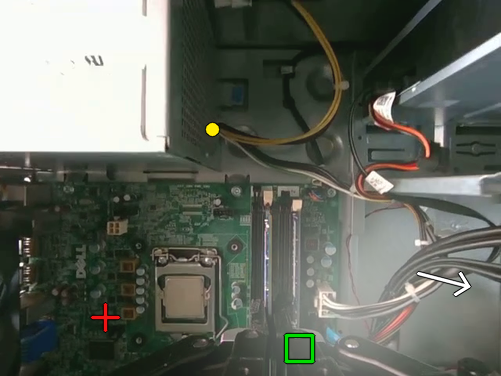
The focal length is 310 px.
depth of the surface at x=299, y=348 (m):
0.093
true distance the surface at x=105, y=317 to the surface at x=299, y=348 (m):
0.204
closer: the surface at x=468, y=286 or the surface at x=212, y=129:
surface at x=212, y=129
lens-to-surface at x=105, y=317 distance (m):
0.243
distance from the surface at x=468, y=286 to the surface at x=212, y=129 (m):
0.250
